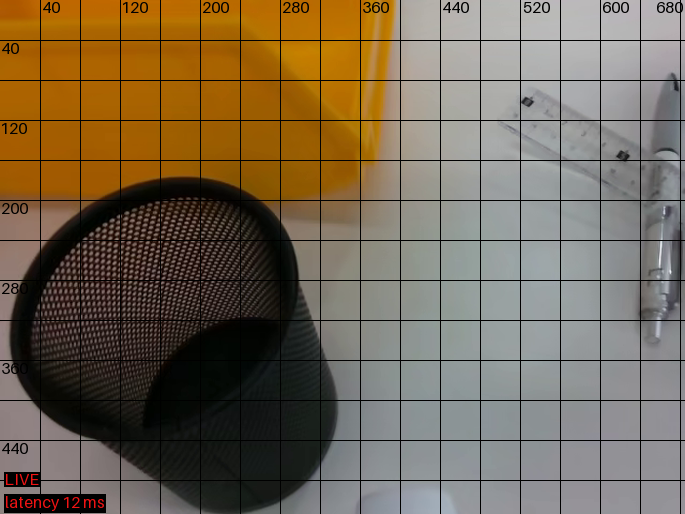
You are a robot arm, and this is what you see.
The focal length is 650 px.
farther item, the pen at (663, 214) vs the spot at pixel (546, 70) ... The spot at pixel (546, 70).
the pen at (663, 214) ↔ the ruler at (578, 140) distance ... 50 mm.
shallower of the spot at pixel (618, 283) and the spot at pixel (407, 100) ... The spot at pixel (618, 283).
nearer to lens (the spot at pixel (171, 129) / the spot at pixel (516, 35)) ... The spot at pixel (171, 129).
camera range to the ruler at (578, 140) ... 305 mm.
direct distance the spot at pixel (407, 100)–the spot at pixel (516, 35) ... 76 mm.
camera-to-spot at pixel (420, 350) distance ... 277 mm.
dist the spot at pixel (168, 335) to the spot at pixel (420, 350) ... 105 mm.
